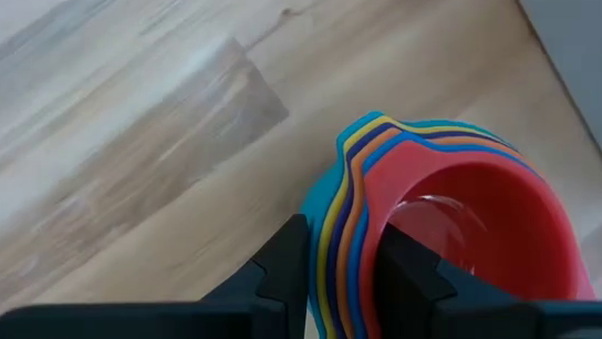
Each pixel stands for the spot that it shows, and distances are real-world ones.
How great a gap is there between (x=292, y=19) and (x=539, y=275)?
12.5 cm

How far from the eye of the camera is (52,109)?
0.14m

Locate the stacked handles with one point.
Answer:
[348,259]

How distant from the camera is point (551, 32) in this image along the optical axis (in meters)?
0.15

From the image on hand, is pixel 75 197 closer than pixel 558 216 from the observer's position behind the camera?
No

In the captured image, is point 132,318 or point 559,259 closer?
point 132,318

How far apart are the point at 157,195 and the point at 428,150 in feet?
0.35

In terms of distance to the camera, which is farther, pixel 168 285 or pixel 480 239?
pixel 168 285

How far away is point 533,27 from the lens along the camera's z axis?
0.493ft

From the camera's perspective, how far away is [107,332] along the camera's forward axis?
1.40 inches

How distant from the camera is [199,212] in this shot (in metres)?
0.15

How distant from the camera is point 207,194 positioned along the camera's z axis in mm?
147

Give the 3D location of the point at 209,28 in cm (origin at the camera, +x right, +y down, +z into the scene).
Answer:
(-3.6, -5.6, 14.1)

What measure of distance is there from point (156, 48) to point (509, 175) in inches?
5.18

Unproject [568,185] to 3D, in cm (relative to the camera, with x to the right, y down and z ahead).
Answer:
(12.0, 0.7, 15.9)

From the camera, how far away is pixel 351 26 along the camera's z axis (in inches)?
5.73

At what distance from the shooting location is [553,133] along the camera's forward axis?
0.513 feet

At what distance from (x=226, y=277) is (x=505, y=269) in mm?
104
